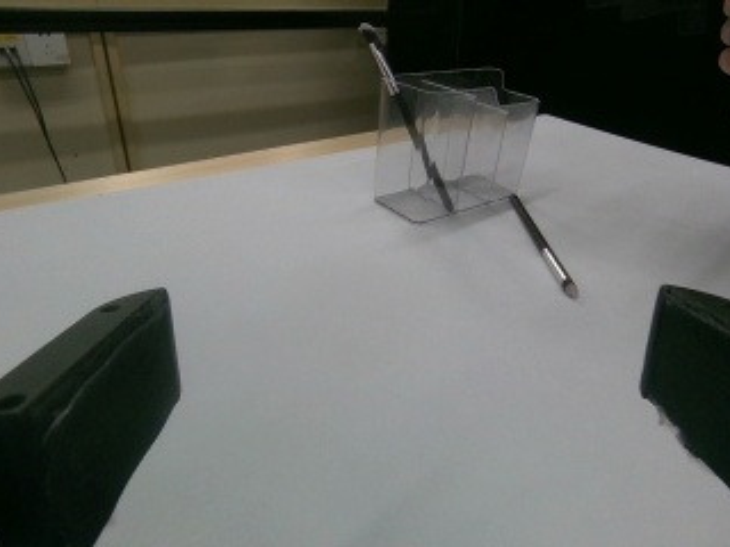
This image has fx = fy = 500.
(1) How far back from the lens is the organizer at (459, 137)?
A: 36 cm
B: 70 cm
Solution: A
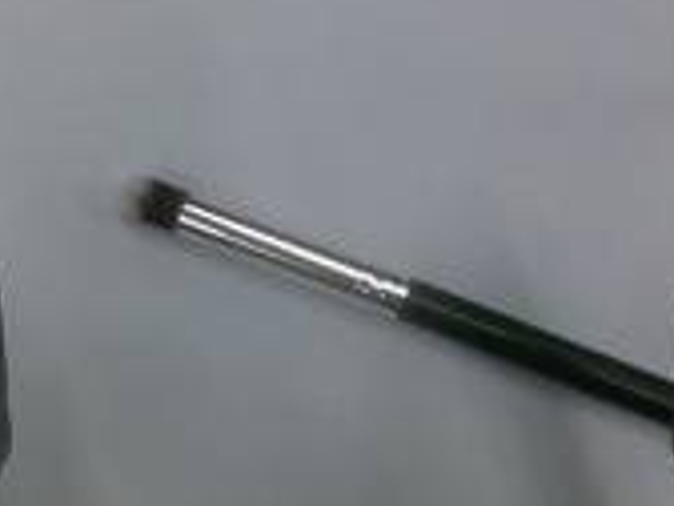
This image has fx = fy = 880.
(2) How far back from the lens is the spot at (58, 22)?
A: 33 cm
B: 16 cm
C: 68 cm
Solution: B
